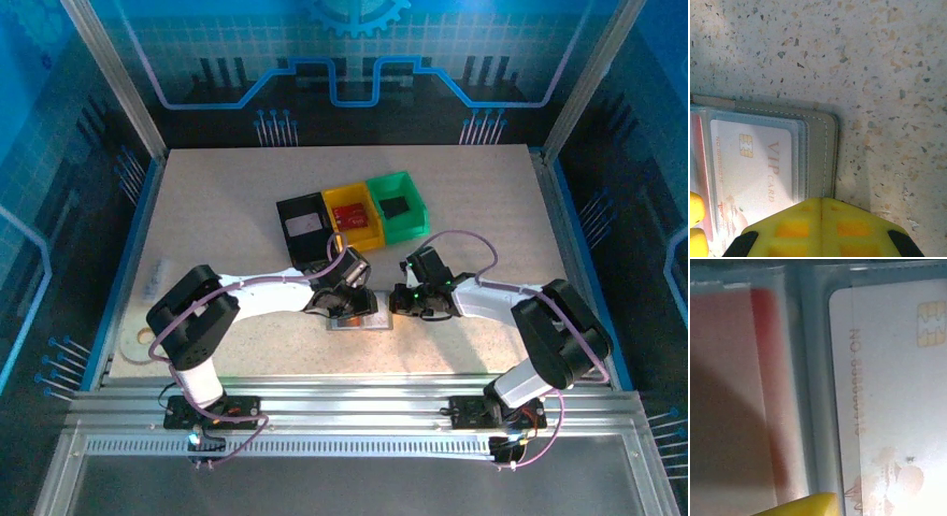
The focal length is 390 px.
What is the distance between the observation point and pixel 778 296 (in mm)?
80

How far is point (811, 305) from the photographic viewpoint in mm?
82

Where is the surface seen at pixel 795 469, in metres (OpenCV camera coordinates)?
(-0.005, 0.020, 0.095)

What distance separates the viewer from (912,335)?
92 millimetres

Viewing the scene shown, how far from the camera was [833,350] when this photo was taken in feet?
0.28

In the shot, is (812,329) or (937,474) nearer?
(812,329)

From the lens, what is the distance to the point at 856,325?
0.284 ft

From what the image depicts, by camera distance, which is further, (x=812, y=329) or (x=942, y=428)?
(x=942, y=428)

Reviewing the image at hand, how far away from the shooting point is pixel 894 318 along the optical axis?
0.09 m

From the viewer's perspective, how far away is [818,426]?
3.65 inches

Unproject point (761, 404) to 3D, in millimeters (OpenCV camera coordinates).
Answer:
(-12, 4, 86)

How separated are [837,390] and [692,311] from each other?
34 millimetres

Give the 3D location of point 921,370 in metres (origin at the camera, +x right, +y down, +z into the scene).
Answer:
(0.027, -0.004, 0.096)

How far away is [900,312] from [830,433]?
0.03m

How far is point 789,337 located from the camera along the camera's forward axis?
84mm

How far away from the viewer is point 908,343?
93 millimetres

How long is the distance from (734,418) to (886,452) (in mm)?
40

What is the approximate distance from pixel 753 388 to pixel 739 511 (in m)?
0.03

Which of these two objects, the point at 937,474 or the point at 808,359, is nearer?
the point at 808,359

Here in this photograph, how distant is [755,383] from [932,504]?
6.7cm
